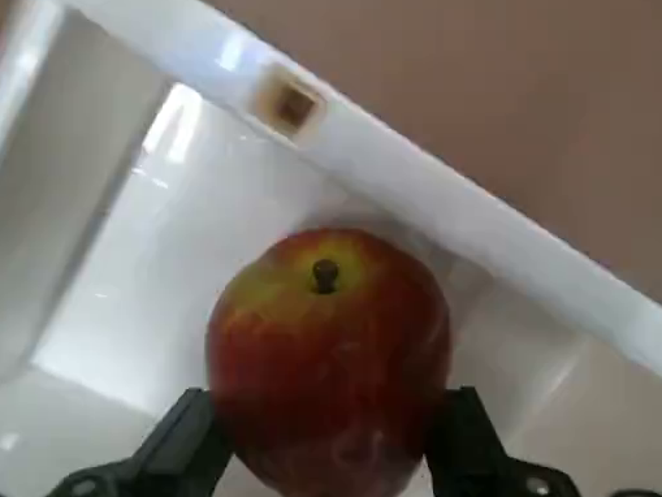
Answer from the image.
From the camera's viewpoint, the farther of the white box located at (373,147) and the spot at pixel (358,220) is the spot at pixel (358,220).
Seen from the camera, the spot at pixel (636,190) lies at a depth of 194 millimeters.
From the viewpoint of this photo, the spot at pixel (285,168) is 184 millimeters away.
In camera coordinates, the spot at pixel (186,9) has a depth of 75 millimeters.
